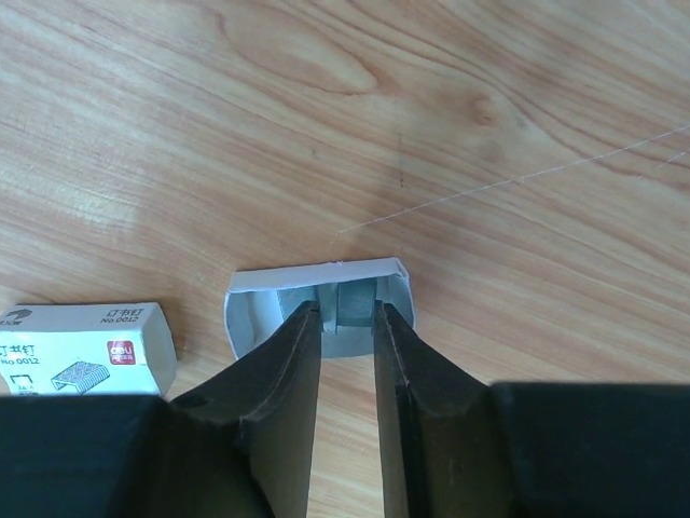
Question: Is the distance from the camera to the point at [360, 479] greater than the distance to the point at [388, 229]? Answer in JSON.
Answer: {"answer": true}

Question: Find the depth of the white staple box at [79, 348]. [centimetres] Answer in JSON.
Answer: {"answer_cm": 14.7}

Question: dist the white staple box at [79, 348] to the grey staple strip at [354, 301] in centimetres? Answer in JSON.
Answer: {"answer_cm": 8.9}

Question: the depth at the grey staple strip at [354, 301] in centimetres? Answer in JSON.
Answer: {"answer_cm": 15.6}

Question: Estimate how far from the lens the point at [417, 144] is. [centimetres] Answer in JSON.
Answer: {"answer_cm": 13.6}

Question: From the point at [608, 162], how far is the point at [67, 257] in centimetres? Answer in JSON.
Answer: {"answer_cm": 17.4}

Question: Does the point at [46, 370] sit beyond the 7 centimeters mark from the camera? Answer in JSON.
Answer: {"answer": true}

